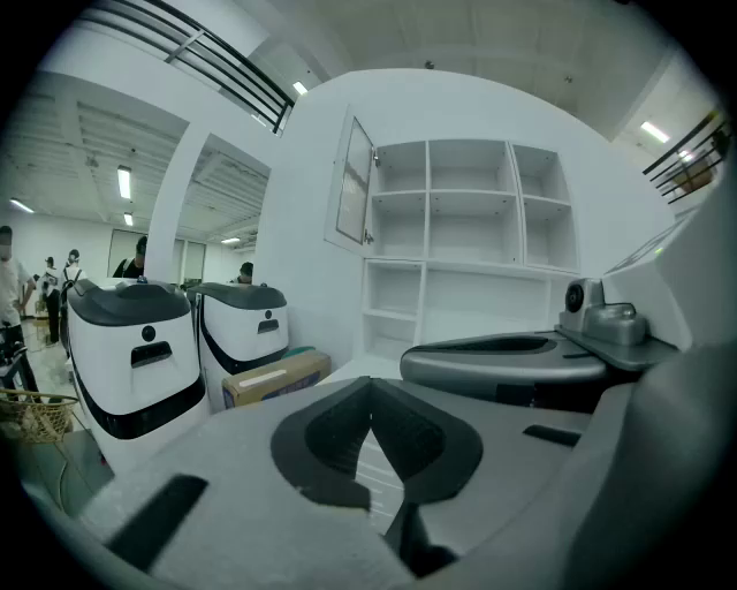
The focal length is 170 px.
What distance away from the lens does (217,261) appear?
4886mm

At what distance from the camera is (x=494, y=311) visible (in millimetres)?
782

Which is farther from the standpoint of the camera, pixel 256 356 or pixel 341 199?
pixel 256 356

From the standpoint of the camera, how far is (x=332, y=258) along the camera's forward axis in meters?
1.163

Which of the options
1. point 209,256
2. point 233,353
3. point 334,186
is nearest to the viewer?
point 334,186

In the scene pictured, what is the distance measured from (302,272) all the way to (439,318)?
100.3 cm

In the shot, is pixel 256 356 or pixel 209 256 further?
pixel 209 256

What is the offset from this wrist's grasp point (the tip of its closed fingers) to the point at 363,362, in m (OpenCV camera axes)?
(-0.032, 0.287, 0.711)

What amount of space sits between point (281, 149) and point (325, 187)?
1053 millimetres

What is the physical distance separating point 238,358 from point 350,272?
2.717 feet

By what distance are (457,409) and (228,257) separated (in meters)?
7.422

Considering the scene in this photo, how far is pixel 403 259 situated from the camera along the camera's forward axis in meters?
0.734

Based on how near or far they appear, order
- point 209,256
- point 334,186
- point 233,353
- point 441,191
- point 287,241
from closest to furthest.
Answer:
1. point 334,186
2. point 441,191
3. point 233,353
4. point 287,241
5. point 209,256

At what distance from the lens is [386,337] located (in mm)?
982

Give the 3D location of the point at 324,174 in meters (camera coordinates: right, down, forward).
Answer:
(-0.354, -0.956, 1.221)

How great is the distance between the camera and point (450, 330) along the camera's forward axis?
868 mm

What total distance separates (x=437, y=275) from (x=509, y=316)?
441 mm

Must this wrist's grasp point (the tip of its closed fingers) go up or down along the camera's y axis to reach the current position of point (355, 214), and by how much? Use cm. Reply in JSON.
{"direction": "up", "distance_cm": 37.5}

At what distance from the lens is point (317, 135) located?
50.63 inches

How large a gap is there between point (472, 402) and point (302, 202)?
5.216ft

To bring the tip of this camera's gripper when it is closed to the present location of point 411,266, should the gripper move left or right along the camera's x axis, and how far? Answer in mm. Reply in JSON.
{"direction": "right", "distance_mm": 197}

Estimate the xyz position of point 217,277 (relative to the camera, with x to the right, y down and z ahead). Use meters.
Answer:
(-5.245, -0.562, 4.925)

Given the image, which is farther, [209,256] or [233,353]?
[209,256]

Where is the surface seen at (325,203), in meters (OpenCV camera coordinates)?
(-0.322, -0.675, 1.202)

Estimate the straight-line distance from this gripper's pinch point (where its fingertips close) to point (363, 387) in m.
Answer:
0.020

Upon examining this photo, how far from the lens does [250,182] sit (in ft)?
6.637

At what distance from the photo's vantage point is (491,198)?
622 millimetres
